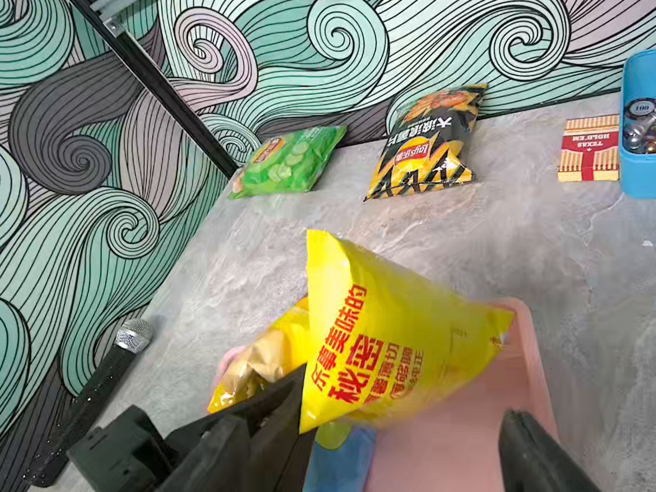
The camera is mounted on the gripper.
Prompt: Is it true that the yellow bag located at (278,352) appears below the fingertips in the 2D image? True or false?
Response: false

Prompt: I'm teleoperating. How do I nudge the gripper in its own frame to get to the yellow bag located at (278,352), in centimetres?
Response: left 5.4 centimetres, down 8.4 centimetres, forward 10.8 centimetres

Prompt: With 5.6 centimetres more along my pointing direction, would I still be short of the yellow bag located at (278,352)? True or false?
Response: true

